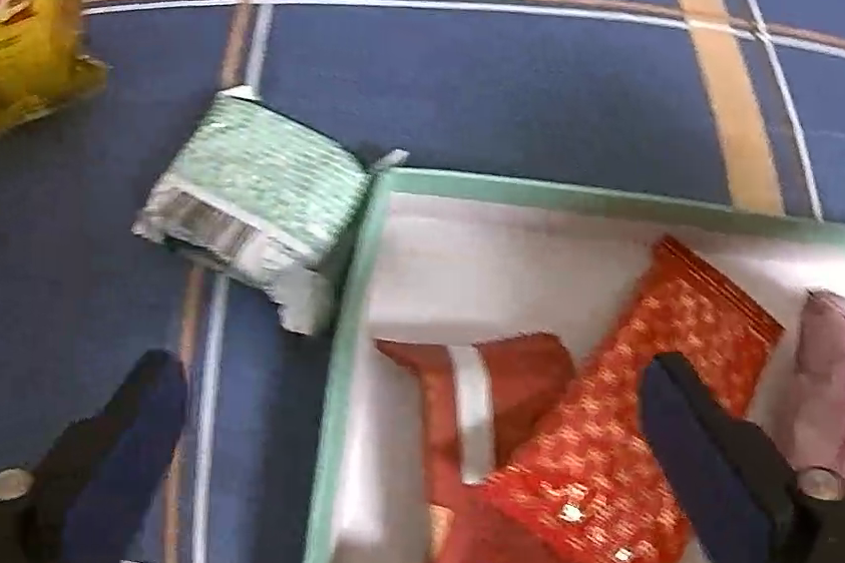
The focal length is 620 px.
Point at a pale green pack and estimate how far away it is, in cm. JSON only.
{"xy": [263, 192], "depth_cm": 18.6}
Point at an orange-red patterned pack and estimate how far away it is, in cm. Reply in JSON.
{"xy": [623, 445], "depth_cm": 15.2}
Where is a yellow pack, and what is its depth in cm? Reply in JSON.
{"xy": [21, 24], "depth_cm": 19.5}
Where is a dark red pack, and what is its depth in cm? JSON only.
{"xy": [471, 404], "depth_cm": 16.2}
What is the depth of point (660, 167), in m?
0.229
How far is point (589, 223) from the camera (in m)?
0.203
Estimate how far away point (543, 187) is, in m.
0.189
